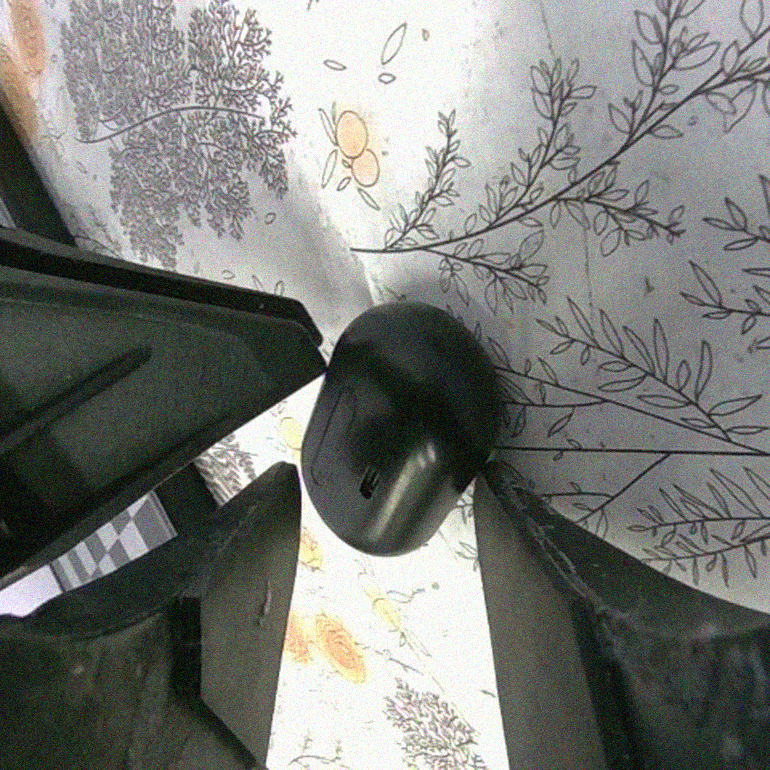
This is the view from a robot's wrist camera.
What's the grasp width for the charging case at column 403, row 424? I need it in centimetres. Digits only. 3.7
